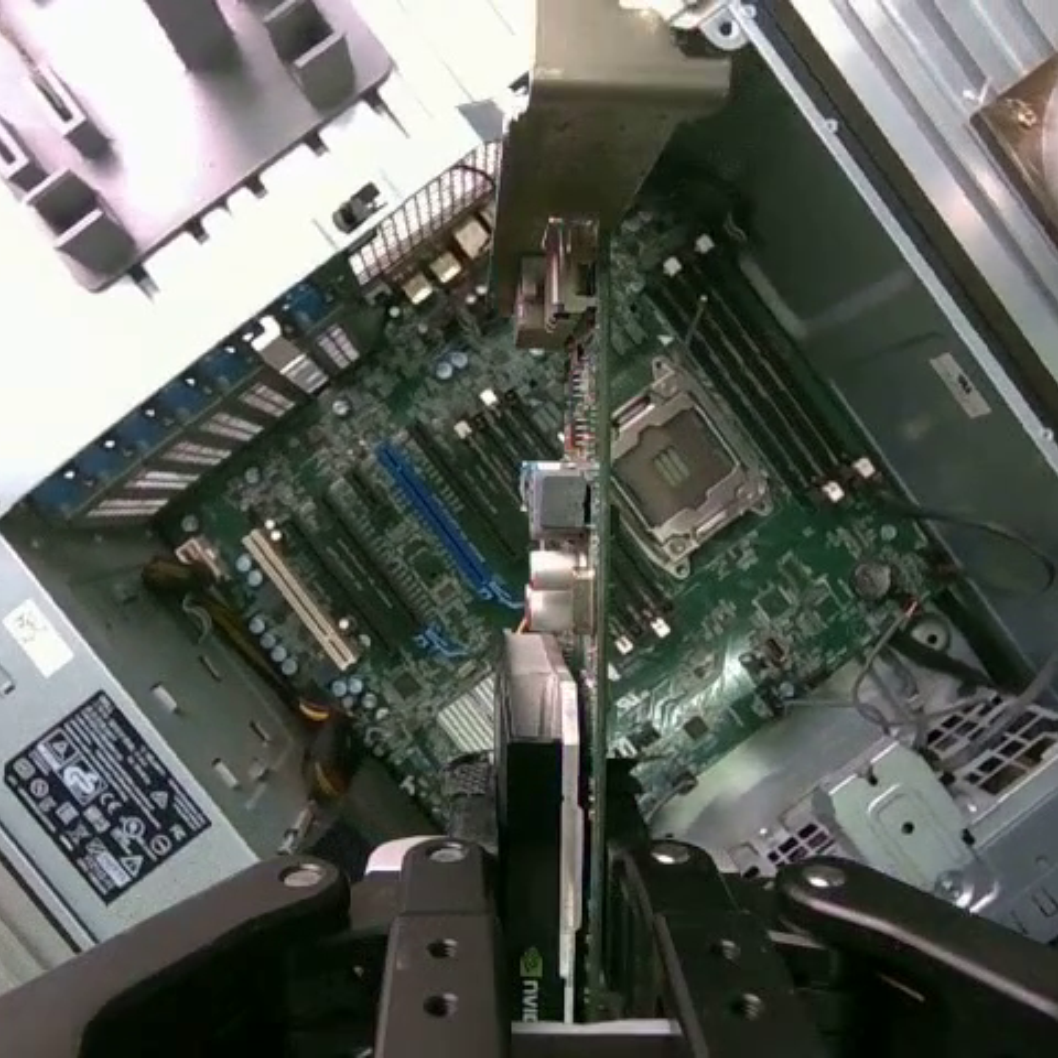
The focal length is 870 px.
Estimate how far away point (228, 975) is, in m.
0.088
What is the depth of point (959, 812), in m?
0.402
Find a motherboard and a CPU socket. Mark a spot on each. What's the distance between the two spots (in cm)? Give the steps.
Motherboard: at (364, 534), depth ≈ 45.6 cm
CPU socket: at (686, 479), depth ≈ 45.7 cm
Gap in the image plane ≈ 17.1 cm
Depth gap = 45.7 - 45.6 = 0.1 cm
Total distance = sqrt(gap in the image plane^2 + depth gap^2) = sqrt(17.1^2 + 0.1^2) = 17.1 cm
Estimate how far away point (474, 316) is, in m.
0.452
